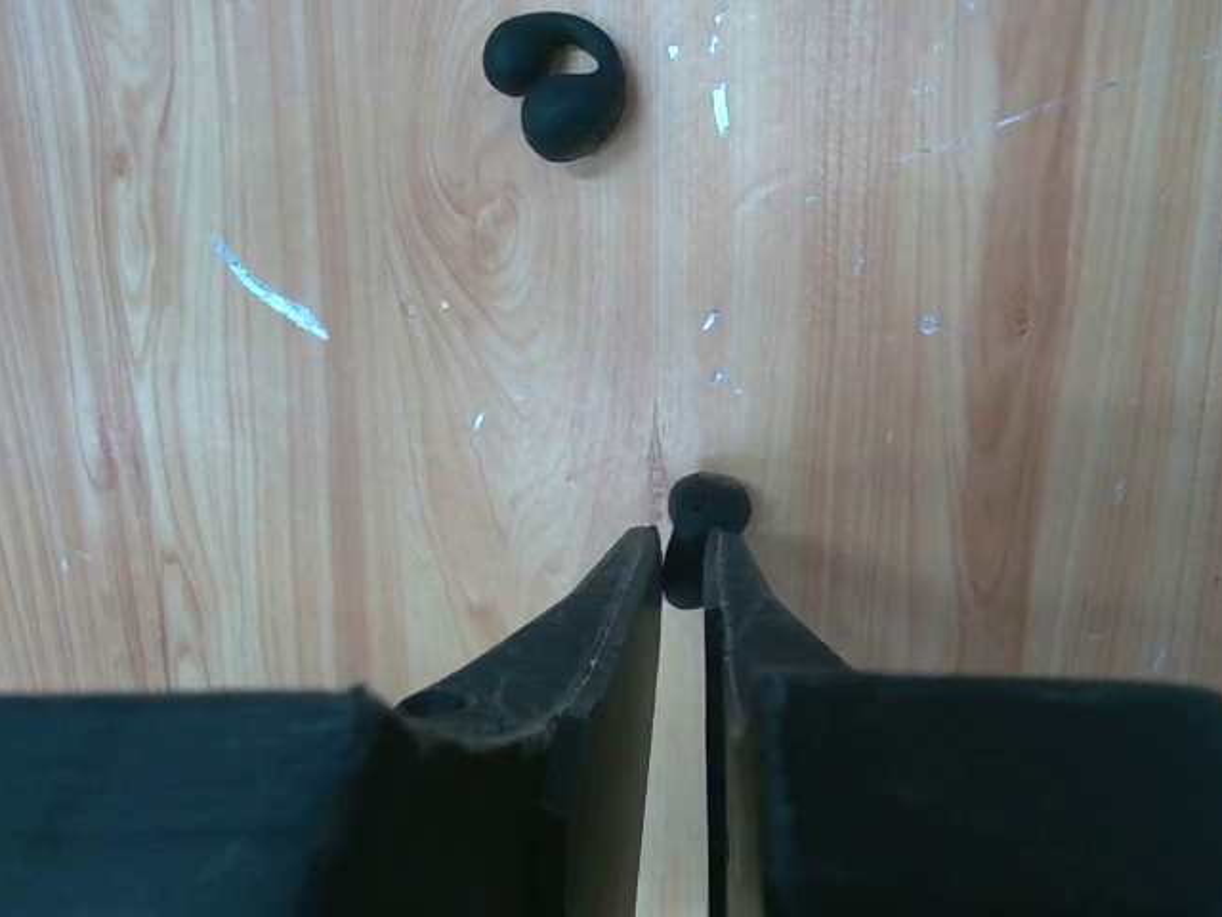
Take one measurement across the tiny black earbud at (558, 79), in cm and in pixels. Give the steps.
True size ≈ 2.0 cm
Edge pixels: (521, 103), (613, 45)
Apparent size = √((613 − 521)² + (103 − 45)²) = 109 px
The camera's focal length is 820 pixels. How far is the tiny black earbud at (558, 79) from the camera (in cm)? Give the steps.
Distance = focal length × true size ÷ apparent size = 820 × 2.0 ÷ 109 = 15.0 cm
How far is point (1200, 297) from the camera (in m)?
0.136
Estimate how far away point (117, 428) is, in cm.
19.8
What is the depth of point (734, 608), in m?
0.102
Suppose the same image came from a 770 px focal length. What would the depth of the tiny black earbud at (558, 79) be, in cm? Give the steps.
Distance = focal length × true size ÷ apparent size = 770 × 2.0 ÷ 109 = 14.1 cm
